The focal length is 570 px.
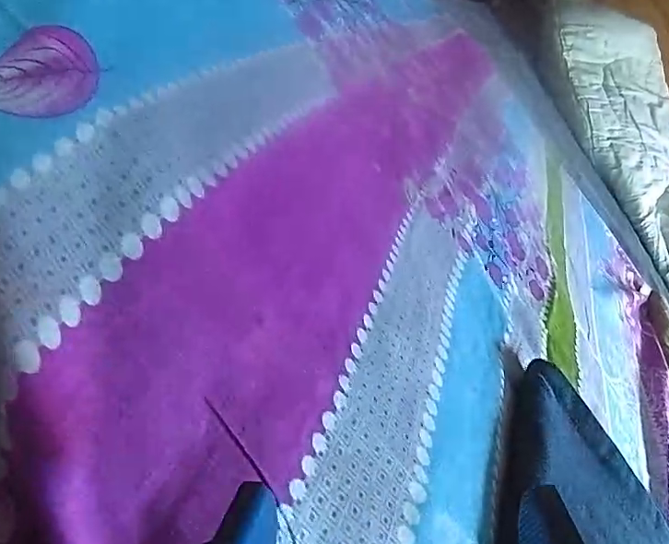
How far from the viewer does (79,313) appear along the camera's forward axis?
145mm

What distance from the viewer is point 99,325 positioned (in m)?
0.15

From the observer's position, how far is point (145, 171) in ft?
0.61

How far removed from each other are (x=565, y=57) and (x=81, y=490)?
1451mm

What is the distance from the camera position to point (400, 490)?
0.20 m

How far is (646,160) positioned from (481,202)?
1116 mm

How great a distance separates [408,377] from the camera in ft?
0.77

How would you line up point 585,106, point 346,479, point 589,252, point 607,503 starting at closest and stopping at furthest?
1. point 346,479
2. point 607,503
3. point 589,252
4. point 585,106

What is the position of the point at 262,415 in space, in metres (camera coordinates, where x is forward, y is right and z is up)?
(0.171, -0.023, -0.044)

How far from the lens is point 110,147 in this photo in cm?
18.0

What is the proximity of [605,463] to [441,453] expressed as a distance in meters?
0.16

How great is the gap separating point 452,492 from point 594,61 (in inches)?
55.28

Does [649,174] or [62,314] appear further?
[649,174]

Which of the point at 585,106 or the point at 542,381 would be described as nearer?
the point at 542,381

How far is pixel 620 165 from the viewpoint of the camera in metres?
1.26

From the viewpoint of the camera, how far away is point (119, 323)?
15.3 centimetres

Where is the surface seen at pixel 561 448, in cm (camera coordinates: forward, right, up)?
(28.1, 12.3, -9.4)

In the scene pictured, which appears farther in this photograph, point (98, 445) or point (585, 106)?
point (585, 106)

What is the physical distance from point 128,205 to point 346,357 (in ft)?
0.32

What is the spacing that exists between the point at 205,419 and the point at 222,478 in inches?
0.69

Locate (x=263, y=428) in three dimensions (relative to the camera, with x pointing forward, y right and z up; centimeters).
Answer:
(16.9, -2.2, -4.7)

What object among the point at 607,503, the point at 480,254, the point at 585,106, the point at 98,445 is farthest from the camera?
the point at 585,106

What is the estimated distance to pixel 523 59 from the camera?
4.269 ft
